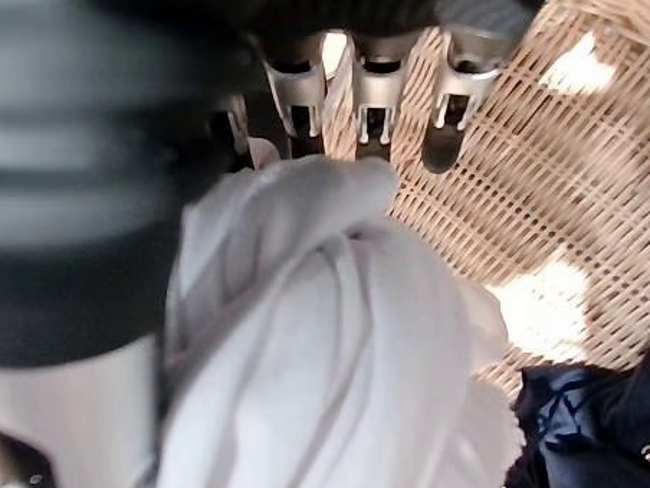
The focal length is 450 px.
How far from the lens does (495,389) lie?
11.5 cm

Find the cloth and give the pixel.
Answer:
[311, 398]

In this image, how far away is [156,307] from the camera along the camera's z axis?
2.76 inches

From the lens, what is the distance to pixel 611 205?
0.259m

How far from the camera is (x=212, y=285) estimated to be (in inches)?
3.48

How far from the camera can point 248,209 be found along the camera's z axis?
93 mm

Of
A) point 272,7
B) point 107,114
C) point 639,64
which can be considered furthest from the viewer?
point 639,64

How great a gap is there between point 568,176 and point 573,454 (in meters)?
0.159

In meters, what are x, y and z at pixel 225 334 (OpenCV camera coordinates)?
(-0.019, 0.017, 0.083)

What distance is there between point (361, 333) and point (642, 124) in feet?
0.775

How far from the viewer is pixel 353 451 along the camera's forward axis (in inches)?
3.37

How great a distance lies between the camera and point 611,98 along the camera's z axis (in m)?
0.253

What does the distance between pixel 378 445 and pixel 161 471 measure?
0.135ft

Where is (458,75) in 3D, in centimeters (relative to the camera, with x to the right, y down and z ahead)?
(3.2, -4.0, 11.4)

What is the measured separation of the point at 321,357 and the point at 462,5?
6.4cm

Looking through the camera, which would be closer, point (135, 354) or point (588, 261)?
point (135, 354)

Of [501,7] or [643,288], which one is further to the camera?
[643,288]

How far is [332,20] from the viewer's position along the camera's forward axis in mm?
77
